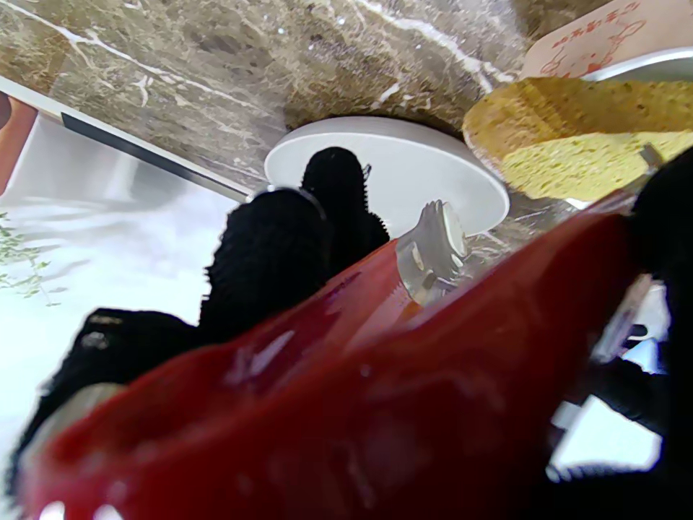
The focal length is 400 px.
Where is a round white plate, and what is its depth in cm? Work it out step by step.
Pixel: (426, 168)
Opposite edges: (295, 130), (500, 221)
Size in the image = √((500 − 295)² + (221 − 130)²) = 224 px
Actual size ≈ 22.7 cm
Distance from the camera = focal length × actual size ÷ size in the image = 400 × 22.7 ÷ 224 = 40.5 cm
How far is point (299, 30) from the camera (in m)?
0.273
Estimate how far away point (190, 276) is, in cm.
67.6
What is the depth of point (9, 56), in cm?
41.8
